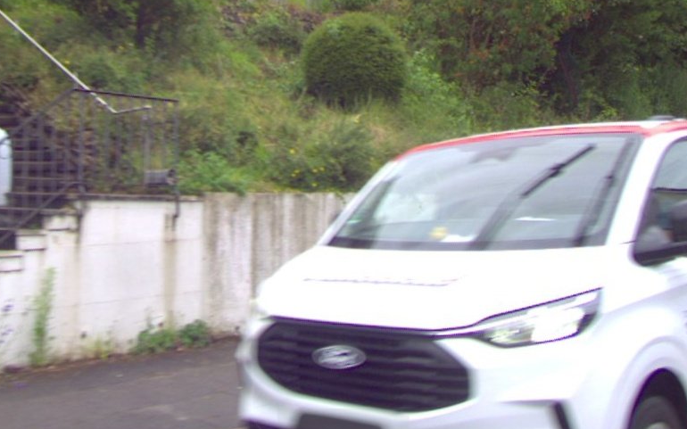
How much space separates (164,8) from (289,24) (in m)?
4.27

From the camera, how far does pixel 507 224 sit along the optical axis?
15.7 ft

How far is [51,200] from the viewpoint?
7.42m

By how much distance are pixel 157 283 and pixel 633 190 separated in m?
4.86

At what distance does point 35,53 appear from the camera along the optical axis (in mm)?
10076

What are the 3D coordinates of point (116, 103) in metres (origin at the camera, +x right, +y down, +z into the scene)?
(-2.45, -1.15, 9.35)

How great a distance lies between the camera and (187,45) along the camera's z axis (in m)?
12.4

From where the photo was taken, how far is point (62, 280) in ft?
24.4

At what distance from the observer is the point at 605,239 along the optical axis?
4.39 meters

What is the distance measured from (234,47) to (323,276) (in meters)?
9.67

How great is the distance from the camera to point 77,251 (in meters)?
7.53

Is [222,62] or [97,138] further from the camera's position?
[222,62]

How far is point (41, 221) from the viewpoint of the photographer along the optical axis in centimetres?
730

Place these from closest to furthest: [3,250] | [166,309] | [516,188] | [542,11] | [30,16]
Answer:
[516,188] < [3,250] < [166,309] < [30,16] < [542,11]

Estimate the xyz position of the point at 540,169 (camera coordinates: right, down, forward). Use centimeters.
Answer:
(126, -30, 630)

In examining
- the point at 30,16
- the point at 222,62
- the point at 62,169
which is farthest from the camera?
the point at 222,62

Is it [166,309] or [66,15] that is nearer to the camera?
[166,309]

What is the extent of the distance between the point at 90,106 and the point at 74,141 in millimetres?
421

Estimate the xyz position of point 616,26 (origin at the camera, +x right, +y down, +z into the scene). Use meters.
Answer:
(5.67, -3.92, 20.52)

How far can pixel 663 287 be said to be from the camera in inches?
171

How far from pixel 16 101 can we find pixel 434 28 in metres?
8.73

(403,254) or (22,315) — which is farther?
(22,315)

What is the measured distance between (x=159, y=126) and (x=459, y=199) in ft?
13.2
